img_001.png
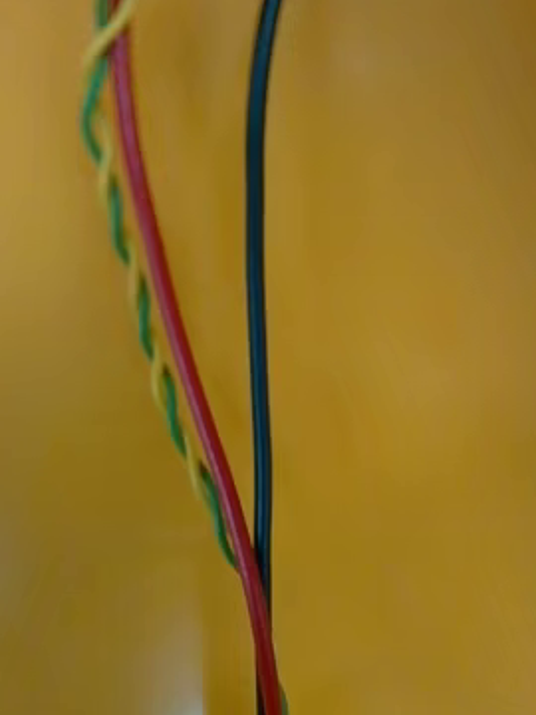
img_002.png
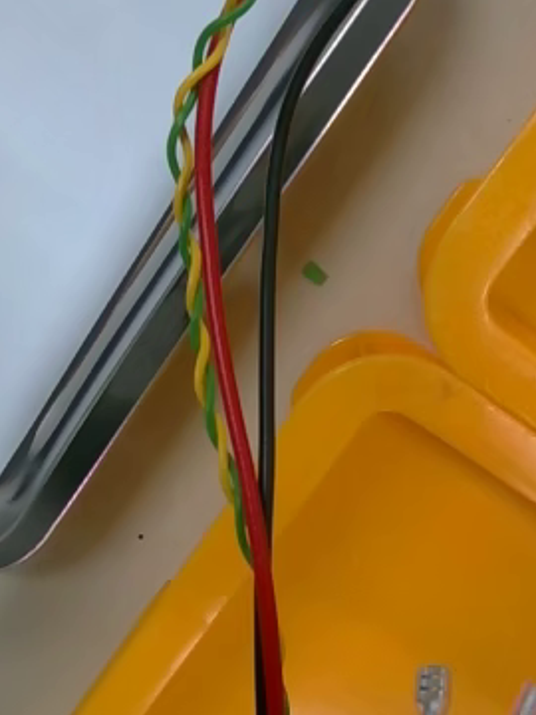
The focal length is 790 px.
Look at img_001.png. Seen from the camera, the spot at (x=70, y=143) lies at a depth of 9 cm.
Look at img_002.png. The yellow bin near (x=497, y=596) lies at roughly 27 cm from the camera.
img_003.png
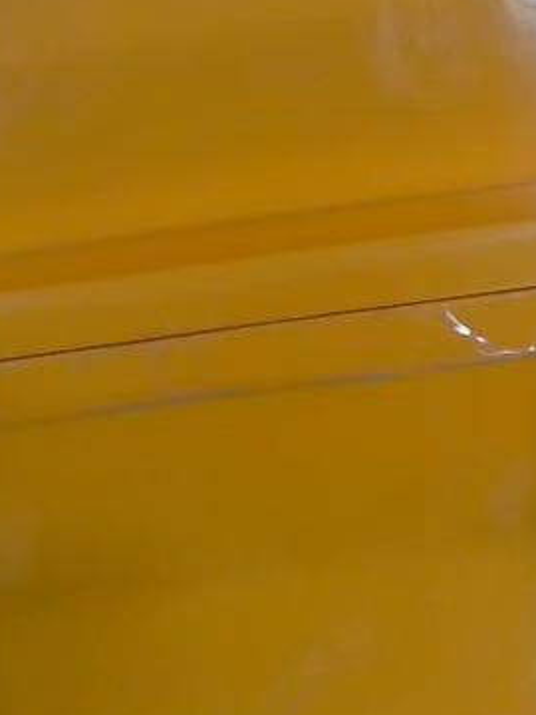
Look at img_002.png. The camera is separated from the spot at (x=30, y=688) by 29 cm.
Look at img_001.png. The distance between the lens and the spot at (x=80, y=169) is 9 cm.
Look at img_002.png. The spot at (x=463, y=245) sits 18 cm from the camera.
